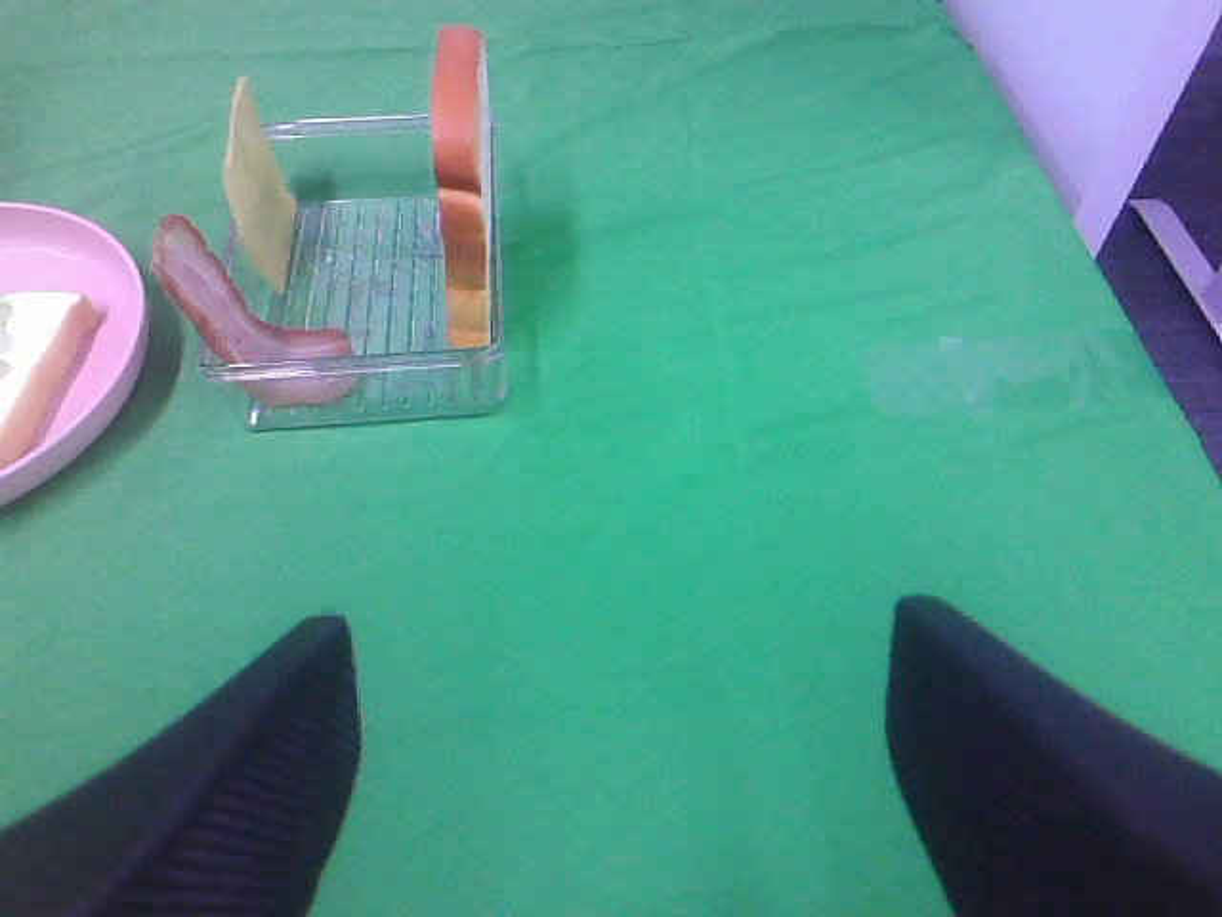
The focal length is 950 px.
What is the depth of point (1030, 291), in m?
0.521
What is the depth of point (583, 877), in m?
0.331
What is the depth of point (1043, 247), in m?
0.544
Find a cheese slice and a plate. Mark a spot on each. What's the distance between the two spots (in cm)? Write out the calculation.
Cheese slice: at (260, 199), depth ~ 50.5 cm
Plate: at (52, 249), depth ~ 51.6 cm
Difference across the image ~ 11.7 cm
Depth difference = 51.6 - 50.5 = 1.1 cm
Total distance = sqrt(difference across the image**2 + depth difference**2) = sqrt(11.7**2 + 1.1**2) = 11.8 cm
